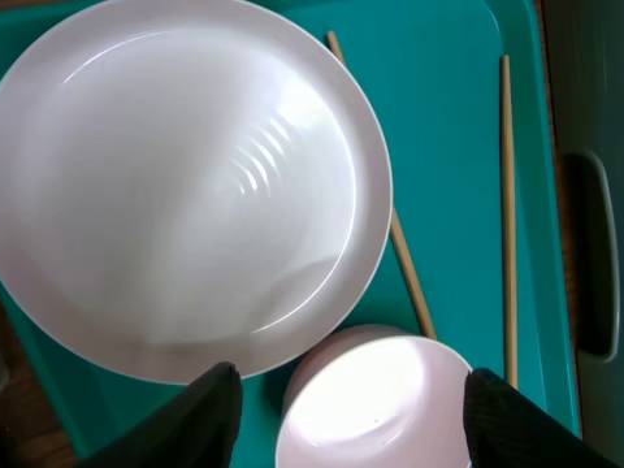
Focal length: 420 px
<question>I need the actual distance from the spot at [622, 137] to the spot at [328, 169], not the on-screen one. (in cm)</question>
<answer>around 17.1 cm</answer>
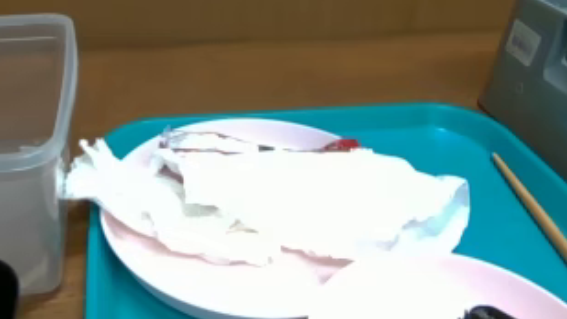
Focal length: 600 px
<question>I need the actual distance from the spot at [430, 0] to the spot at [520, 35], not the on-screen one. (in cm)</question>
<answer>around 17.6 cm</answer>
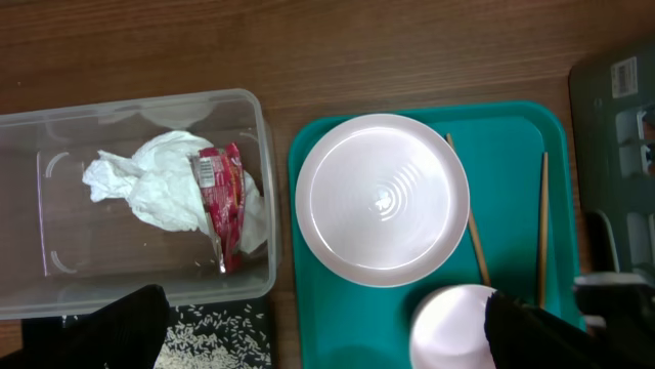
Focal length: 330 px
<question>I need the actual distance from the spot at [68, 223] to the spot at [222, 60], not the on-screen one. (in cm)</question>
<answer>around 27.4 cm</answer>
